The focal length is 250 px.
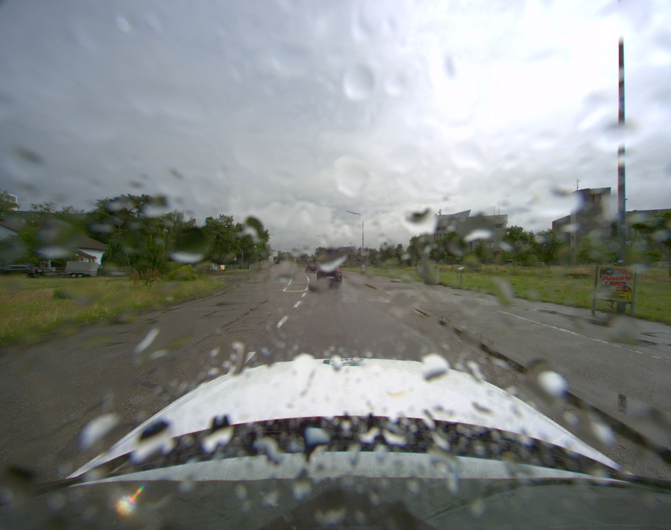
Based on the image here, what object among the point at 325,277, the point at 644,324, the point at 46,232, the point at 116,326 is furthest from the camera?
the point at 46,232

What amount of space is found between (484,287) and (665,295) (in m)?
5.87

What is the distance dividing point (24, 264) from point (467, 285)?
56808 millimetres

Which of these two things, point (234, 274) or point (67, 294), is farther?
point (234, 274)

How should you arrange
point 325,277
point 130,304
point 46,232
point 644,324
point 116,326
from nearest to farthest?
point 644,324 < point 116,326 < point 130,304 < point 325,277 < point 46,232

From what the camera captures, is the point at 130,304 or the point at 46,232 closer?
the point at 130,304

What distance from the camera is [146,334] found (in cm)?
574

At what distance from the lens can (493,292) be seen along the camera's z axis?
35.8ft

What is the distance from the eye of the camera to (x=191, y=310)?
8910 millimetres

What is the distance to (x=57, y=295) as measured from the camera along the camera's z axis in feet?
30.2

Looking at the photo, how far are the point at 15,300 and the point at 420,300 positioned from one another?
45.0 ft

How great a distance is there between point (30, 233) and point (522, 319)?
54091 mm

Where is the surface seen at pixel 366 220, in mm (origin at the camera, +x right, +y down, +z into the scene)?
(3701, -6028, 35688)

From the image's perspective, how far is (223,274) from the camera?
39.0 meters

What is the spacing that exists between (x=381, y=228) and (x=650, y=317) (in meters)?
30.3

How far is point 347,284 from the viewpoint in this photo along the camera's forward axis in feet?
55.6

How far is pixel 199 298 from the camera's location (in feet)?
40.7

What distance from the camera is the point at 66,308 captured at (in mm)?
7508

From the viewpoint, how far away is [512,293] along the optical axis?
10.2 meters

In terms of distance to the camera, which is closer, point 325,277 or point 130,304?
point 130,304

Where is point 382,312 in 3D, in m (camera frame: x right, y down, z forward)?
(1.28, 1.47, 7.60)

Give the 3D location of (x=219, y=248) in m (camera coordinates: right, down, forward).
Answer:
(-19.32, -2.40, 40.08)

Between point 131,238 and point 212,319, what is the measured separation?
7269cm
